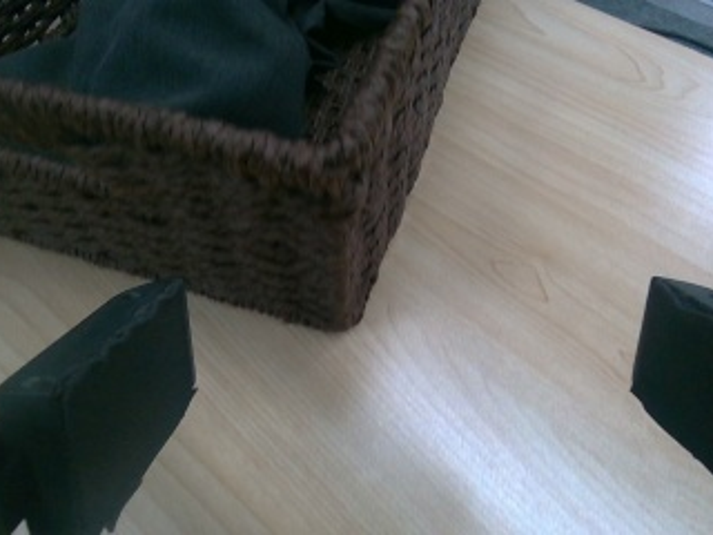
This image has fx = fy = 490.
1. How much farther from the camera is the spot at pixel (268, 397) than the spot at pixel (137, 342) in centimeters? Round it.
14
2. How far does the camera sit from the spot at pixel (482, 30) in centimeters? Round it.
32
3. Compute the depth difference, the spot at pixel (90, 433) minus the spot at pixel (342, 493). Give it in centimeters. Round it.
-13
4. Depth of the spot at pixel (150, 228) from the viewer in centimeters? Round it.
19
